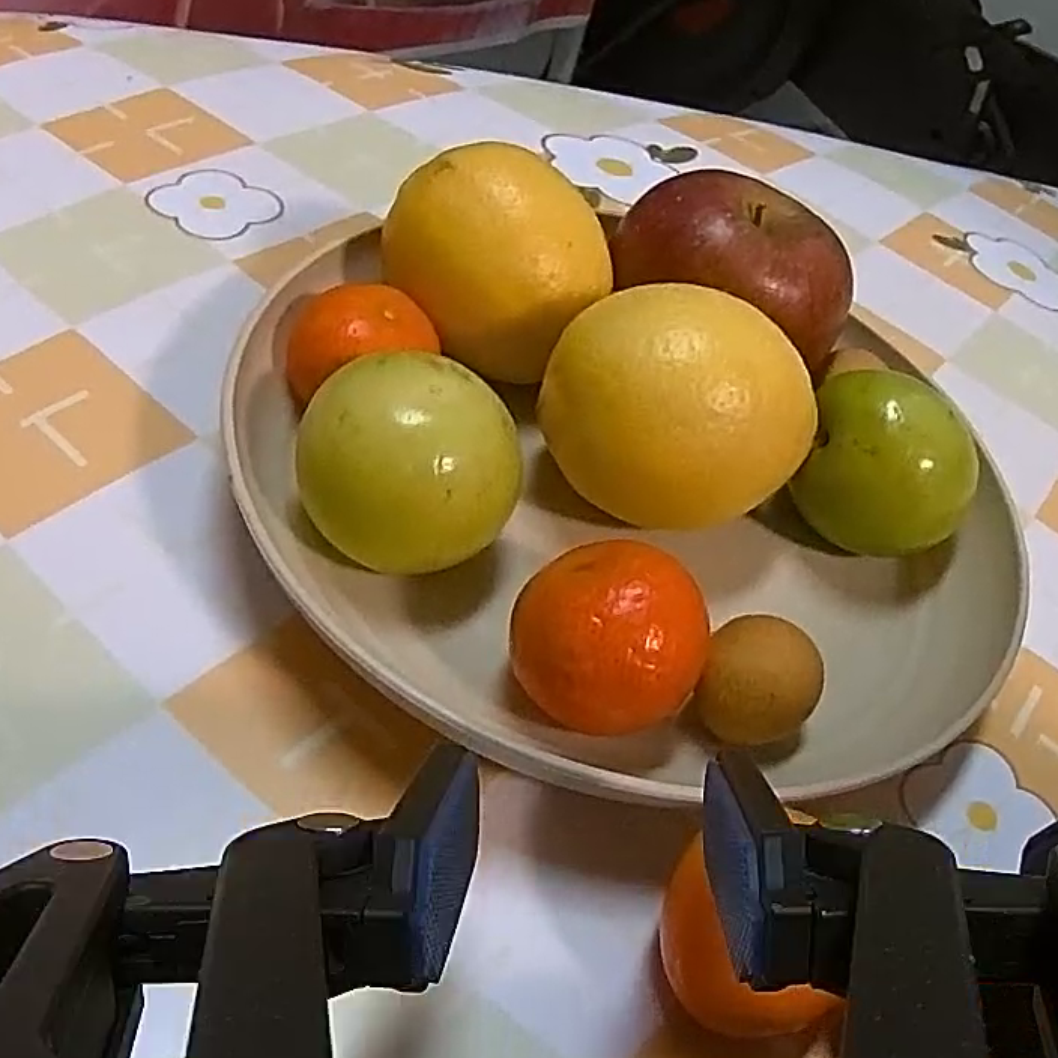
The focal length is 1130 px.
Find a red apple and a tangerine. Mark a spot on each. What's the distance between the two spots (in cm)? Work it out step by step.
Red apple: pixel (711, 229), depth ≈ 27.6 cm
Tangerine: pixel (610, 622), depth ≈ 20.6 cm
Offset in the image plane ≈ 9.5 cm
Depth offset = 27.6 − 20.6 = 7.0 cm
Distance = √(offset in the image plane² + depth offset²) = √(9.5² + 7.0²) = 11.8 cm
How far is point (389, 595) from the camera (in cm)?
23.5
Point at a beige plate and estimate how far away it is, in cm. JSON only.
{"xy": [920, 636], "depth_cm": 26.2}
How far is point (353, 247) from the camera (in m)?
0.287
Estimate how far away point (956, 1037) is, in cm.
6.7
